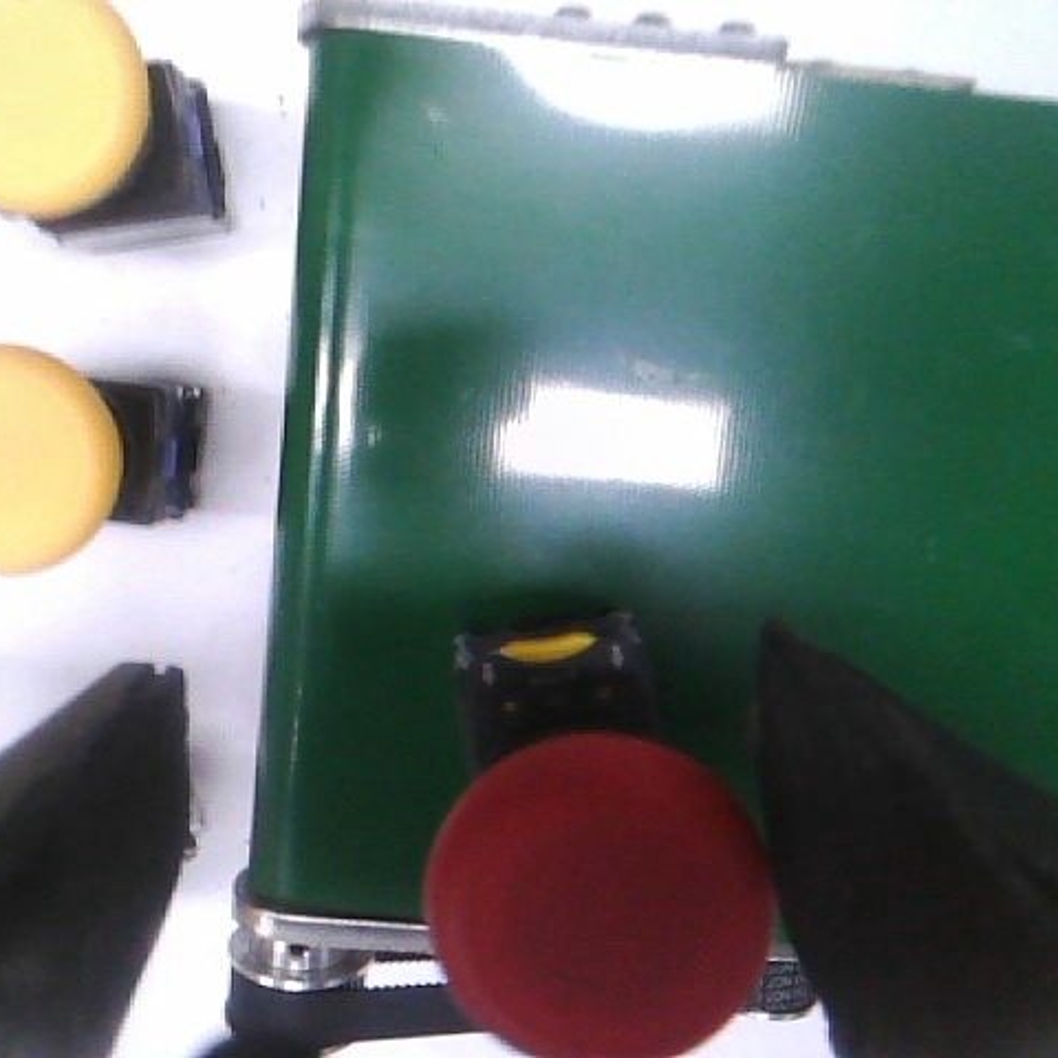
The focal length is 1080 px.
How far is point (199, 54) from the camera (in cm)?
24.5
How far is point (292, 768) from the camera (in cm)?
19.2
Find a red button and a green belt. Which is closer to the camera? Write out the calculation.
Red button: pixel (598, 893), depth ≈ 11.7 cm
Green belt: pixel (752, 331), depth ≈ 18.6 cm
Depths: 11.7 < 18.6
Closer to the camera: red button
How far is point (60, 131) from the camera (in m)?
0.177
